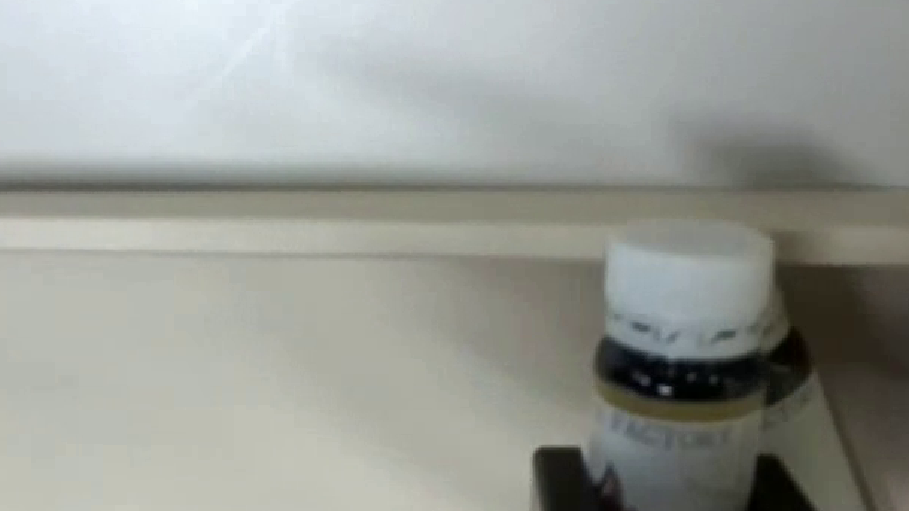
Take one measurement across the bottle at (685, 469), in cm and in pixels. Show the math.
True size ≈ 2.3 cm
Edges: (587, 462), (752, 474)
Apparent size = √((752 − 587)² + (474 − 462)²) = 165 px
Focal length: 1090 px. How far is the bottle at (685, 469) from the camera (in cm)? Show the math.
Distance = focal length × true size ÷ apparent size = 1090 × 2.3 ÷ 165 = 15.2 cm
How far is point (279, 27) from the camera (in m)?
0.187
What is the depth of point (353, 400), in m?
0.216
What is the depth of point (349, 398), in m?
0.216
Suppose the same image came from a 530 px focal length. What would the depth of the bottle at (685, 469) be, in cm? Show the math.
Distance = focal length × true size ÷ apparent size = 530 × 2.3 ÷ 165 = 7.4 cm
